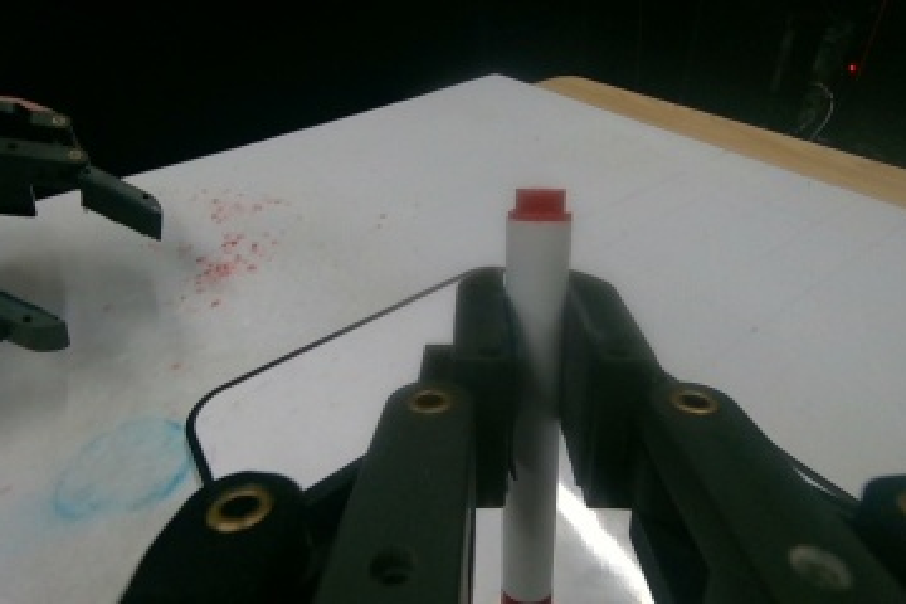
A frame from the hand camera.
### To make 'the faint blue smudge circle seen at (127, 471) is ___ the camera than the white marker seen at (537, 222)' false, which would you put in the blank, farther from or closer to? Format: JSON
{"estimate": "closer to"}

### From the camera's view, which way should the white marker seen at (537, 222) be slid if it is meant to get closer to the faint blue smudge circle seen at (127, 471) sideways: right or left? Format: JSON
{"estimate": "left"}

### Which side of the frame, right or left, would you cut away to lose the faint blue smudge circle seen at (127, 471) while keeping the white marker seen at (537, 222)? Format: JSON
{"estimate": "left"}

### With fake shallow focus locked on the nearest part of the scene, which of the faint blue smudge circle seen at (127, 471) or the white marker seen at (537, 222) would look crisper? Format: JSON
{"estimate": "the white marker"}

